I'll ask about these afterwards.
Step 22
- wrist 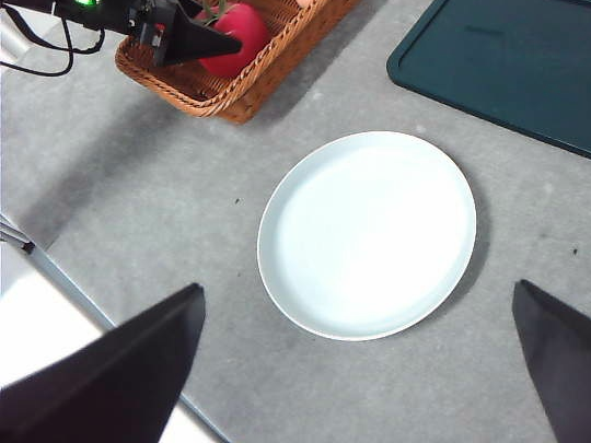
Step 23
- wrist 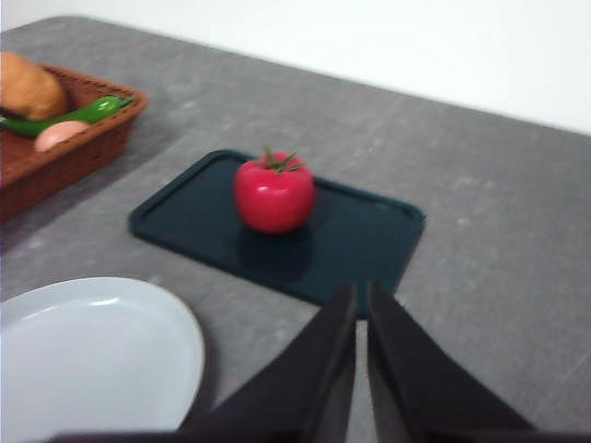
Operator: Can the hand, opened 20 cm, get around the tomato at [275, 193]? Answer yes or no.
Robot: Yes
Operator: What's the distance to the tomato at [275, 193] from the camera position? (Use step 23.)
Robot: 44.6 cm
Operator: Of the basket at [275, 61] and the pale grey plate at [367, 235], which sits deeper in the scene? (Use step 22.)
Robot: The basket
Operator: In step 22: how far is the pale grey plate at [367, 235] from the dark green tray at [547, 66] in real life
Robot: 22.5 cm
